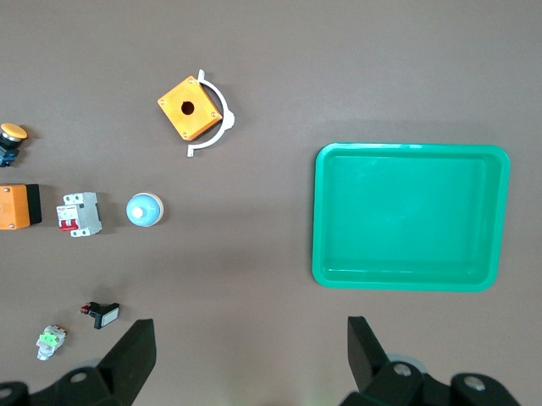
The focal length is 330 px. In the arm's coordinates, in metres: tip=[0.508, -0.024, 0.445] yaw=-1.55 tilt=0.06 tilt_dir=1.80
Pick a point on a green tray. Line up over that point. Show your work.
Green tray: at (323, 211)
Where the gripper would land: (280, 205)
Gap right in the image ≈ 0.077 m
Gap up in the image ≈ -0.010 m
Image right, in the arm's axes = (cos(yaw), sin(yaw)) = (cos(-1.55), sin(-1.55)) = (0.021, -1.000)
Image up, in the arm's axes = (-sin(yaw), cos(yaw)) = (1.000, 0.021)
Move = gap right * image right + gap up * image up = 0.077 * (0.021, -1.000) + (-0.010) * (1.000, 0.021) = (-0.008, -0.077) m
Target = tip + move = (0.508, -0.024) + (-0.008, -0.077) = (0.500, -0.101) m
Length of the move = sqrt((-0.008)^2 + (-0.077)^2) = 0.077 m
Lined up already (within 0.02 m)? 0.077 >= 0.02, so no
